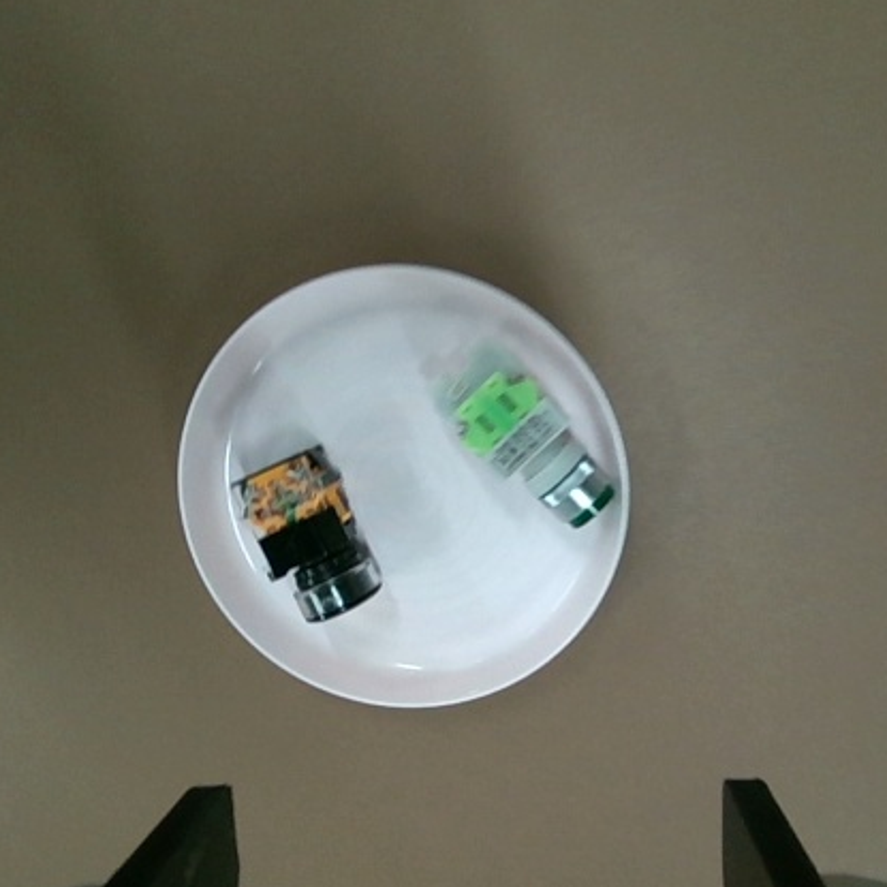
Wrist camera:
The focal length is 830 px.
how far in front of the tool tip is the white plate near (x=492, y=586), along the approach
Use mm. 199 millimeters
